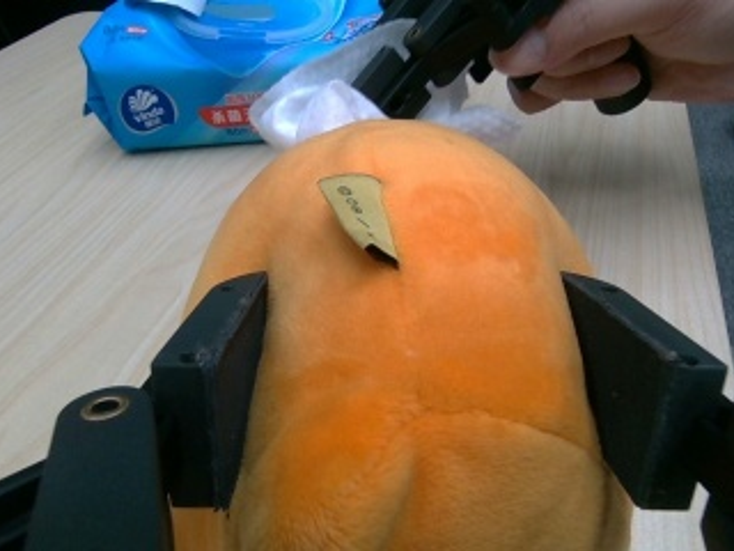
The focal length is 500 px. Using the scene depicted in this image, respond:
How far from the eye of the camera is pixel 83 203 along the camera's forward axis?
0.29 m

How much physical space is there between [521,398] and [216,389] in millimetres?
43

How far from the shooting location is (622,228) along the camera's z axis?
236 millimetres

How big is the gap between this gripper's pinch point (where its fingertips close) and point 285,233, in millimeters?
37

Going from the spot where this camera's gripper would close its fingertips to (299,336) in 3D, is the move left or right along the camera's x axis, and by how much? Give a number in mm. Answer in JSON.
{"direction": "left", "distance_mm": 20}

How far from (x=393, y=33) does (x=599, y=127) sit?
18.7cm

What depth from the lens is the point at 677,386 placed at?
65 millimetres

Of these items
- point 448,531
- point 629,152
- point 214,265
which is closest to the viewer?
point 448,531

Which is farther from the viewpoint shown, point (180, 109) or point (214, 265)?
point (180, 109)

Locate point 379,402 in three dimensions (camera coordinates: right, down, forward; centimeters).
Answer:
(0.2, 1.8, 7.1)

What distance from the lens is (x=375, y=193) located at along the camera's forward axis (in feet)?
0.27

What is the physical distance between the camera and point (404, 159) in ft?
0.29

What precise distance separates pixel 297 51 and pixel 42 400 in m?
0.22

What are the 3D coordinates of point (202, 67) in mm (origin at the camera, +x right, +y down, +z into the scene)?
(-93, -118, 282)

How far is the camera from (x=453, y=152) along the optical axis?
0.300 feet

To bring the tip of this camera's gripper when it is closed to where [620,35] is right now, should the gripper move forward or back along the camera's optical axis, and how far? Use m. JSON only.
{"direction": "forward", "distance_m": 0.059}

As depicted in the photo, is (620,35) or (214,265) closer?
(214,265)

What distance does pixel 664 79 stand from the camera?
206mm

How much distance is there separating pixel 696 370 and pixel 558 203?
0.662 feet

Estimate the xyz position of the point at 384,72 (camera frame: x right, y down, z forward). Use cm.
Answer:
(0.6, -6.6, 16.2)

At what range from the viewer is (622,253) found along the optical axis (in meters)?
0.23

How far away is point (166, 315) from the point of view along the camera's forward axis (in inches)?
8.83

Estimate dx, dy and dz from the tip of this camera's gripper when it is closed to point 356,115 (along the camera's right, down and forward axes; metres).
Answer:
(-0.013, -0.056, 0.037)

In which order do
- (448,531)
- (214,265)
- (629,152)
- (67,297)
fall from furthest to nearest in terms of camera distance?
(629,152) > (67,297) > (214,265) > (448,531)

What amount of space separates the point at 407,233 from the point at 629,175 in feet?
0.76

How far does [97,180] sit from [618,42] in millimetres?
290

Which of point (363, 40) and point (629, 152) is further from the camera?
point (629, 152)
